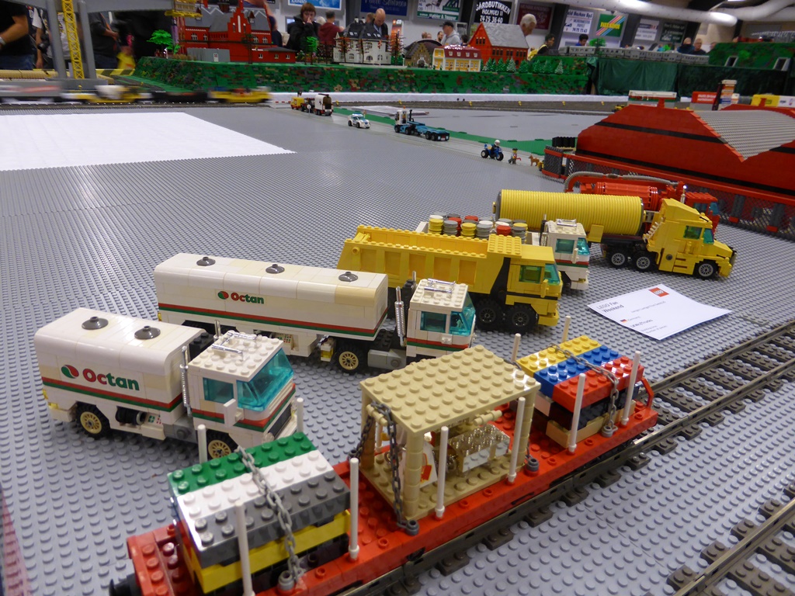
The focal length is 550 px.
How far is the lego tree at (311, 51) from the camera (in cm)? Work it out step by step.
Edges: (312, 36), (310, 62)
True span ≈ 17.4 cm
Apparent span = √((312 − 310)² + (62 − 36)²) = 26 px
Distance from the camera = focal length × true span ÷ apparent span = 550 × 17.4 ÷ 26 = 368.1 cm
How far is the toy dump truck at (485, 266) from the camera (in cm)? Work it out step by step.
Edges: (336, 266), (563, 286)
True span ≈ 23.3 cm
Apparent span = √((563 − 336)² + (286 − 266)²) = 228 px
Distance from the camera = focal length × true span ÷ apparent span = 550 × 23.3 ÷ 228 = 56.2 cm
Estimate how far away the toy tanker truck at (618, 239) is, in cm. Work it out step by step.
Edges: (495, 218), (730, 246)
True span ≈ 31.3 cm
Apparent span = √((730 − 495)² + (246 − 218)²) = 237 px
Distance from the camera = focal length × true span ÷ apparent span = 550 × 31.3 ÷ 237 = 72.6 cm
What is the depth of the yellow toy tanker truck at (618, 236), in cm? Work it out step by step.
Edges: (494, 217), (732, 247)
True span ≈ 31.8 cm
Apparent span = √((732 − 494)² + (247 − 217)²) = 240 px
Distance from the camera = focal length × true span ÷ apparent span = 550 × 31.8 ÷ 240 = 72.9 cm
